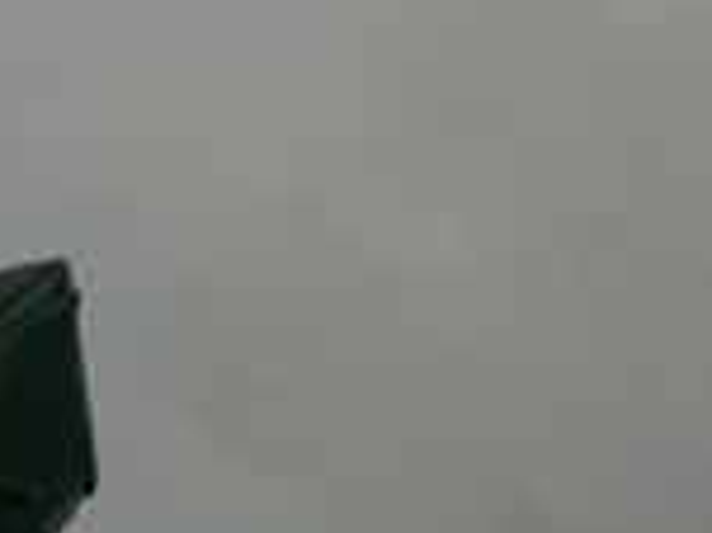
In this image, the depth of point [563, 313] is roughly 18.4 centimeters.
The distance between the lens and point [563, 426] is 17.5 centimeters.
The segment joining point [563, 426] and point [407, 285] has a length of 3.9 centimeters.
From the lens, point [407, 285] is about 19.1 centimeters away.
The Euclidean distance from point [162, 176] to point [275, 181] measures 2.3 centimeters.
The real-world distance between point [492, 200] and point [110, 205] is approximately 7.4 centimeters.
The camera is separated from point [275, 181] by 20.5 centimeters.
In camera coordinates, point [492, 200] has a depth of 19.7 centimeters.
